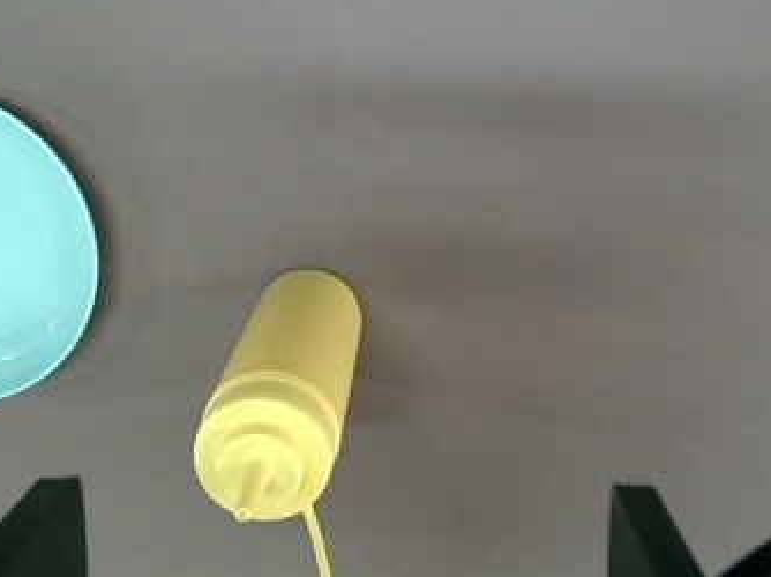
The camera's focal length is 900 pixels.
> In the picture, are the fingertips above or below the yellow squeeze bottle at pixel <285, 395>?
Below
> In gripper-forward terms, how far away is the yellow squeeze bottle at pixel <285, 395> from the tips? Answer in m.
0.226m
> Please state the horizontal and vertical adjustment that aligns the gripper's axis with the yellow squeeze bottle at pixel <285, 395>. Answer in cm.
Left by 4.4cm, down by 6.3cm
